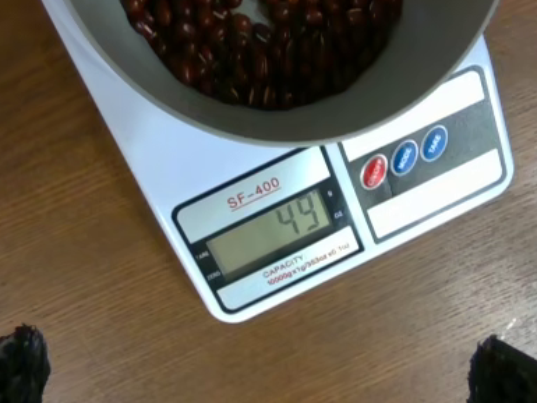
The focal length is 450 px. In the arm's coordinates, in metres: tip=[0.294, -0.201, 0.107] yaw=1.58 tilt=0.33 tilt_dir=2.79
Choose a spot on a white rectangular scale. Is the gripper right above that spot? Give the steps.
White rectangular scale: at (433, 188)
Going straight down, the gripper lands at: (237, 246)
Offset right in the picture ≈ 0.087 m
Offset up in the picture ≈ 0.023 m
Picture right, in the arm's axes = (cos(yaw), sin(yaw)) = (cos(1.58), sin(1.58)) = (-0.009, 1.000)
Picture up, in the arm's axes = (-sin(yaw), cos(yaw)) = (-1.000, -0.009)
Move = offset right * picture right + offset up * picture up = 0.087 * (-0.009, 1.000) + 0.023 * (-1.000, -0.009) = (-0.024, 0.087) m
Goal = tip + move = (0.294, -0.201) + (-0.024, 0.087) = (0.270, -0.114) m
Length of the move = sqrt((-0.024)^2 + 0.087^2) = 0.090 m
Lined up (within 0.02 m)? 0.090 >= 0.02, so no
